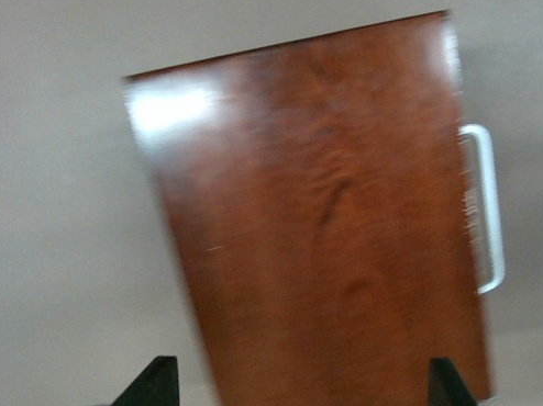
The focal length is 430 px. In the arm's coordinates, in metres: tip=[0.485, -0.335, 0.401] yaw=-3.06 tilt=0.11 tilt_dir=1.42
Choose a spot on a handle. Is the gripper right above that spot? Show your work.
Handle: pixel (476, 132)
Spot straight below the gripper: (324, 245)
Gap right in the image ≈ 0.141 m
Gap up in the image ≈ 0.092 m
Image right, in the arm's axes = (cos(yaw), sin(yaw)) = (cos(-3.06), sin(-3.06)) = (-0.997, -0.082)
Image up, in the arm's axes = (-sin(yaw), cos(yaw)) = (0.082, -0.997)
Move = gap right × image right + gap up × image up = 0.141 × (-0.997, -0.082) + 0.092 × (0.082, -0.997) = (-0.133, -0.103) m
New position = tip + move = (0.485, -0.335) + (-0.133, -0.103) = (0.352, -0.438) m
Distance to move = √((-0.133)² + (-0.103)²) = 0.168 m
Lined up (within 0.02 m)? 0.168 ≥ 0.02, so no
